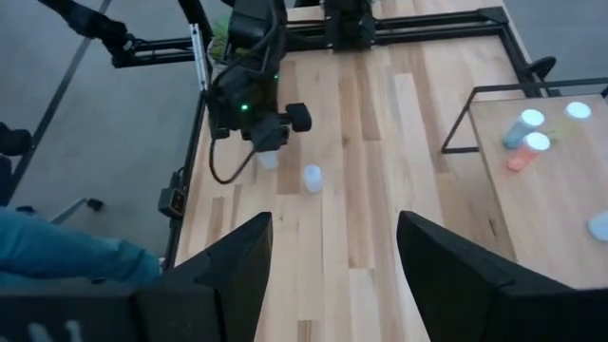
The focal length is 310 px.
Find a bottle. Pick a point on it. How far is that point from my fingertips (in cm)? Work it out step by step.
Where the fingertips would meet: pixel (338, 225), depth ≈ 10.9 cm
Bottle: pixel (530, 119), depth ≈ 39.8 cm
Ahead = object depth - fingertip depth = 39.8 - 10.9 = 28.9 cm
Right of the fingertips ≈ 27.9 cm
Down from the fingertips ≈ -8.9 cm
Distance = √(ahead² + right² + down²) = √(28.9² + 27.9² + (-8.9)²) = 41.1 cm
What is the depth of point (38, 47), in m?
2.33
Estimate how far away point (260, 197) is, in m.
0.62
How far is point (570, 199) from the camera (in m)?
0.40
